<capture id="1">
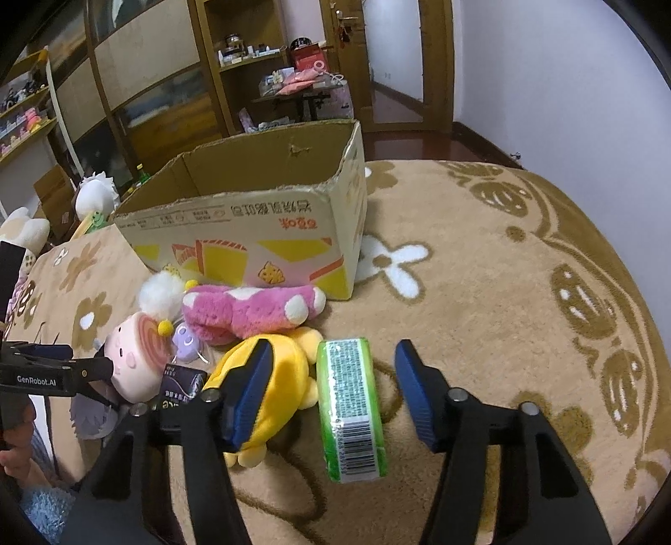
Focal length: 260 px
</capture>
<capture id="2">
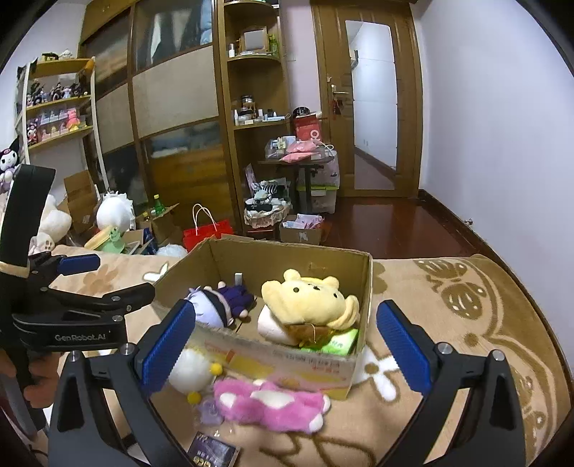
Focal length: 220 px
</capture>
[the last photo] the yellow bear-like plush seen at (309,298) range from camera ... 0.229m
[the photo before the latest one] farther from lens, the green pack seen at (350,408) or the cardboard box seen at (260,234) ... the cardboard box
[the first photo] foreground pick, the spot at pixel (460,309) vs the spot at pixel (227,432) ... the spot at pixel (227,432)
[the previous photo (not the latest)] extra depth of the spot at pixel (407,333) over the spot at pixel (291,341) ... 0.032m
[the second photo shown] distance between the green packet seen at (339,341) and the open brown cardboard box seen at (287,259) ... 0.127m
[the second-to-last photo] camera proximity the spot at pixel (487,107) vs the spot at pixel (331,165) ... the spot at pixel (331,165)
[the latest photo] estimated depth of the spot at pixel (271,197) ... 1.339m
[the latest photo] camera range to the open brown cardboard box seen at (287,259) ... 0.297m
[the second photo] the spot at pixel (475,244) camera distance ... 1.058m
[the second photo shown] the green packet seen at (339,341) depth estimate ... 0.232m
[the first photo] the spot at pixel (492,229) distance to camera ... 0.244m
